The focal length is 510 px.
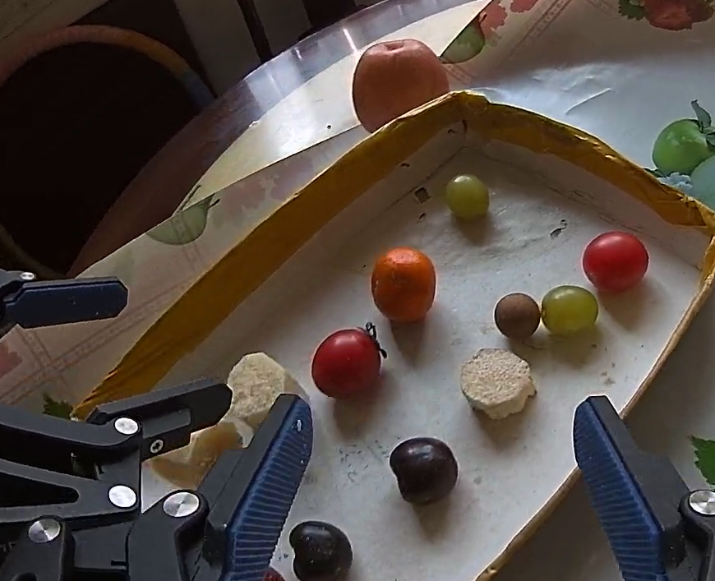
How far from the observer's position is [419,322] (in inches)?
10.03

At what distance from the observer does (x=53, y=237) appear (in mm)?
1377

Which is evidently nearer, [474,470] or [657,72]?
[474,470]

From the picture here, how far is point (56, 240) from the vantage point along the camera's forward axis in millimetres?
1388

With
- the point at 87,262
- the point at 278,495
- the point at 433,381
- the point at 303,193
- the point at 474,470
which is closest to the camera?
the point at 278,495

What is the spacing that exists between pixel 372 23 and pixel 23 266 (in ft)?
4.666

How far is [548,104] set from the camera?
0.321 m

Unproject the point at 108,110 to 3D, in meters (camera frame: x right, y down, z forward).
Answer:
(-0.657, -0.446, 1.135)

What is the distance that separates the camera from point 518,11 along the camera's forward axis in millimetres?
343

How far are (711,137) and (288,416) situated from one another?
29.8 centimetres

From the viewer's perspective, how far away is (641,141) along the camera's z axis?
27.4cm

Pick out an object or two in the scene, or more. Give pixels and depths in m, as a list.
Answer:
- large apple (399, 84): 0.317 m
- dark plum (422, 471): 0.188 m

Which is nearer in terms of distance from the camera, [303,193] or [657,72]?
[303,193]

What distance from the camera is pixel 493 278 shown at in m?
0.257

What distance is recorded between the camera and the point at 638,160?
270 mm

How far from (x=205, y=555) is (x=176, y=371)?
20.3cm

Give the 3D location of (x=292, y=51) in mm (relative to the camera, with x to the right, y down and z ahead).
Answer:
(-91, -298, 586)
